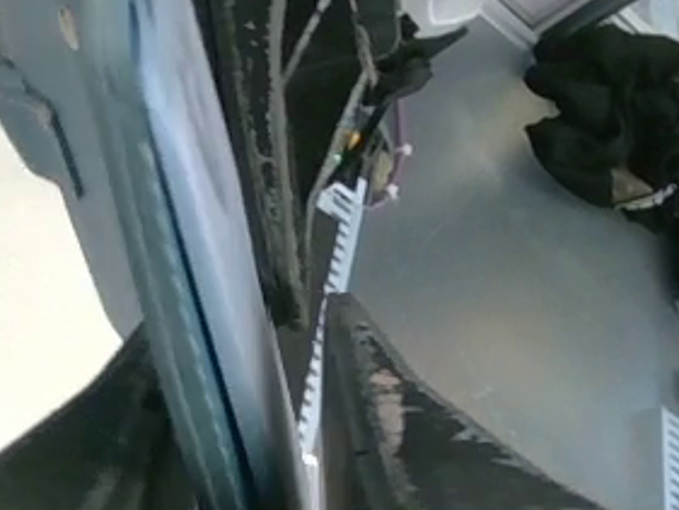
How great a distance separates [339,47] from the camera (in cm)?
20.4

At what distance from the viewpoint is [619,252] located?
0.952 meters

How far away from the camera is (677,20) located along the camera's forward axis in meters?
1.249

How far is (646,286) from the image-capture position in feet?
3.149

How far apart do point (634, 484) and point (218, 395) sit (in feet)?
2.574

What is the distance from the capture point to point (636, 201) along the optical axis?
953 mm

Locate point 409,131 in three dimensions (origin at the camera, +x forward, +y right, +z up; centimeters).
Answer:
(80.9, 5.2, 9.6)

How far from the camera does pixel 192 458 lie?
0.098m

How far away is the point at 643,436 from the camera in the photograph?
86.2 centimetres

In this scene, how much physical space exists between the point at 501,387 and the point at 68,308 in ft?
1.123

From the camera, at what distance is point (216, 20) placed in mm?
157

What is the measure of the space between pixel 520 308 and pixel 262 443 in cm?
73.0

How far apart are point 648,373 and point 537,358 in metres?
0.150

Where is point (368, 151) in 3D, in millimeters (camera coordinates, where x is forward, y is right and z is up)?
(762, 20, 77)

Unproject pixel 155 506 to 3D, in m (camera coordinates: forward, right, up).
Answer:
(0.077, -0.014, -0.018)

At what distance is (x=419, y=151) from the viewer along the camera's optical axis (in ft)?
2.647
